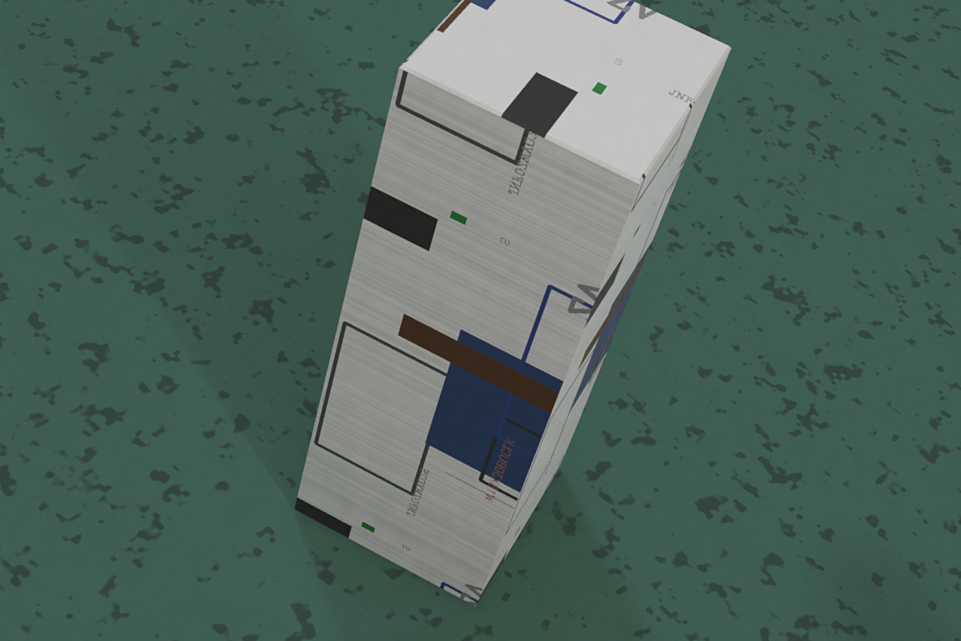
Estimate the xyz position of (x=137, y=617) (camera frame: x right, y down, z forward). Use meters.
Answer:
(-0.105, 0.091, 0.524)

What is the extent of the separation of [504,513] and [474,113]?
0.466 ft

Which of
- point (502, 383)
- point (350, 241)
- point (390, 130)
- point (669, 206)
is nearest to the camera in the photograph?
point (390, 130)

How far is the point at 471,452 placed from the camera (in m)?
0.508

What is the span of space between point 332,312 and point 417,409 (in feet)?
0.427

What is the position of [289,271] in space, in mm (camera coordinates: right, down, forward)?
(-71, -18, 638)

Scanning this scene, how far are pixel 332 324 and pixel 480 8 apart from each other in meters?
0.197

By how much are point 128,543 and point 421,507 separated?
0.308ft

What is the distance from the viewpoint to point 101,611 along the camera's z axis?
0.523 meters

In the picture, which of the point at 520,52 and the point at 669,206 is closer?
the point at 520,52

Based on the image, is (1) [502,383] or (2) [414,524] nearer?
(1) [502,383]

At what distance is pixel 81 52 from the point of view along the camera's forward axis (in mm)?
697

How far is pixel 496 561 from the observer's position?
0.546 metres

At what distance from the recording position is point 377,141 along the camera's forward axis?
0.700 meters

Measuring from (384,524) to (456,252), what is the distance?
0.401ft

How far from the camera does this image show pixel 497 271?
18.09 inches

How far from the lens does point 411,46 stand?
748mm

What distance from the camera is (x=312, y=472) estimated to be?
0.547 meters

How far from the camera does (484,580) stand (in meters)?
0.543

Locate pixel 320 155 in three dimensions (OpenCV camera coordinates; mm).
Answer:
(-64, -66, 686)

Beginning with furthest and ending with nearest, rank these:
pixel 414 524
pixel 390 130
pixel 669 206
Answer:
pixel 669 206, pixel 414 524, pixel 390 130

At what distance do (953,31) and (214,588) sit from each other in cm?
50.4
